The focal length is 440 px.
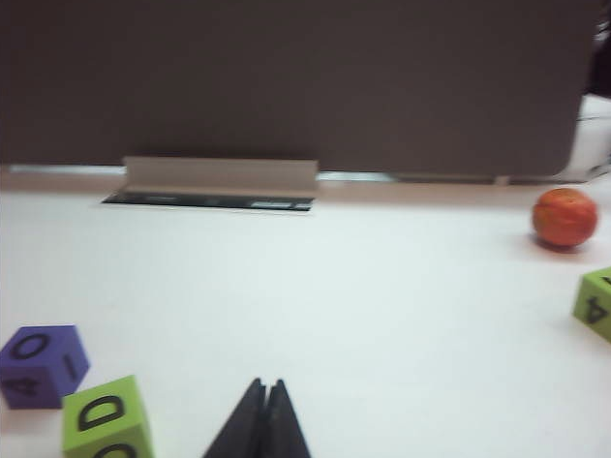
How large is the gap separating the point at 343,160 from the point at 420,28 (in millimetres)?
244

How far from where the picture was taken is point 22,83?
0.83 meters

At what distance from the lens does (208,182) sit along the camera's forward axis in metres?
0.82

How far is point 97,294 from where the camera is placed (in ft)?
1.74

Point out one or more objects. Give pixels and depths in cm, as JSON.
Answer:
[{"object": "green block", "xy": [105, 420], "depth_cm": 31.0}, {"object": "purple block", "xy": [38, 364], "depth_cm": 35.9}]

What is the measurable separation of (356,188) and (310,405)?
1.565 feet

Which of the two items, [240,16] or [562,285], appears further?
[240,16]

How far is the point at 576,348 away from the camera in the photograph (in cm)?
41.6

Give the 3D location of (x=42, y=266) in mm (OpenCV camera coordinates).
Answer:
(-350, 50, 593)

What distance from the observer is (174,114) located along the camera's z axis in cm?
80.3

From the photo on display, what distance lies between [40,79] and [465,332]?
33.01 inches

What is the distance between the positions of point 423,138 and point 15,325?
634 millimetres

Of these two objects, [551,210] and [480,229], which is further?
[480,229]

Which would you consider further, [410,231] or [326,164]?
[326,164]

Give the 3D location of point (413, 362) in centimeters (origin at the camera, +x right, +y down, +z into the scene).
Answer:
(10.1, 12.4, 40.9)

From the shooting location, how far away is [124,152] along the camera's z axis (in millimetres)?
864

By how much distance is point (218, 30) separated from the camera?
713mm

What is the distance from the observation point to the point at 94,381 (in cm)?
40.9
